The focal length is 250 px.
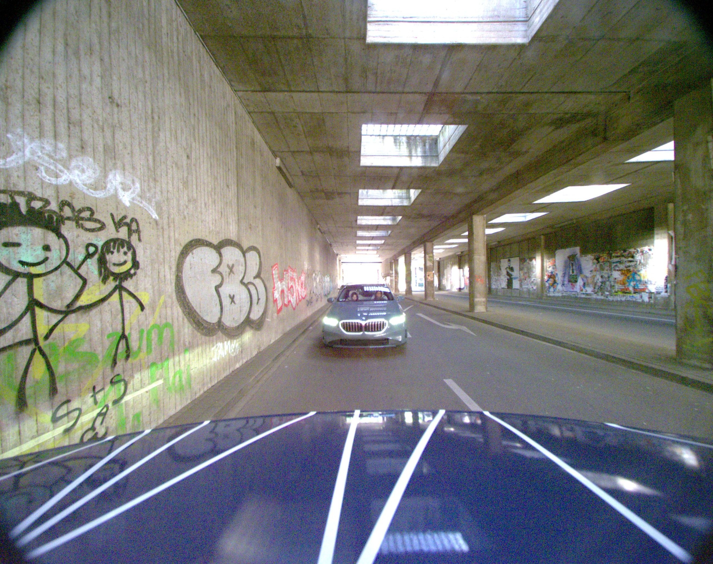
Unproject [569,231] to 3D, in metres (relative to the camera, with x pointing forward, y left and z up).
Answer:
(15.50, -13.12, 3.29)

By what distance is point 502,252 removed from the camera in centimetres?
2282

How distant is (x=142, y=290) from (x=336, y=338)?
3.20 m

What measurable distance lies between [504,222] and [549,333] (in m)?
10.2

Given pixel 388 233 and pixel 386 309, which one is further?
pixel 388 233

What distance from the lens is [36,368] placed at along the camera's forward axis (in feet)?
5.49

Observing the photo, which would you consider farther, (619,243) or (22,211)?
(619,243)

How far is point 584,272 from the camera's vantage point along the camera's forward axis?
575 inches

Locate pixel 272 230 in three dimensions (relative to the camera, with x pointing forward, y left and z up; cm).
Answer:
(650, 221, 142)

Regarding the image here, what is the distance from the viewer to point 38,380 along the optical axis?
1.68 m

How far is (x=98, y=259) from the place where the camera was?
2106 mm

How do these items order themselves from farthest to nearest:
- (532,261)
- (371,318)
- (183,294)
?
1. (532,261)
2. (371,318)
3. (183,294)

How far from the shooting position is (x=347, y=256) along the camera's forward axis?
3370 cm

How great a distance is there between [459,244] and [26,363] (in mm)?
25203

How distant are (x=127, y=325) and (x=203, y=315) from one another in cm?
120

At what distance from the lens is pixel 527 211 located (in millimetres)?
12000

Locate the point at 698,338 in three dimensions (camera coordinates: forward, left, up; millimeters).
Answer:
(3622, -4930, -775)

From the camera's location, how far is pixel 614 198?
34.6 feet

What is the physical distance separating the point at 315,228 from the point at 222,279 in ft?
33.5

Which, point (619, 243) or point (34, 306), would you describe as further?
point (619, 243)

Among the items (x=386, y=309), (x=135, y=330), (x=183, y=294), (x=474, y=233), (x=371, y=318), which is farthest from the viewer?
(x=474, y=233)

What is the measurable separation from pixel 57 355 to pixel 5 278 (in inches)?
23.7

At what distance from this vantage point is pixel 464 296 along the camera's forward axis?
25300 millimetres
